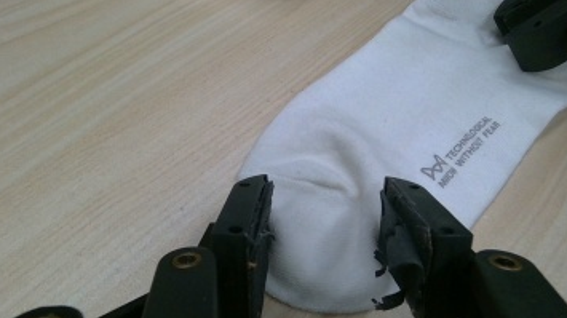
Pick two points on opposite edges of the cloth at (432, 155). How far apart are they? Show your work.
Actual size ≈ 8.3 cm
Edge pixels: (348, 59), (482, 212)
Size in pixels = √((482 - 348)² + (212 - 59)²) = 203 px
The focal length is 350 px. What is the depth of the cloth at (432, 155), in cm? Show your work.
Distance = focal length · actual size / size in pixels = 350 · 8.3 / 203 = 14.3 cm
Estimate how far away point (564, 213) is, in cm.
12.5
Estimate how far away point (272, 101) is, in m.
0.140
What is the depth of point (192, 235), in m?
0.111
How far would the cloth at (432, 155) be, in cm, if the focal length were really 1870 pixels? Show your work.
Distance = focal length · actual size / size in pixels = 1870 · 8.3 / 203 = 76.5 cm
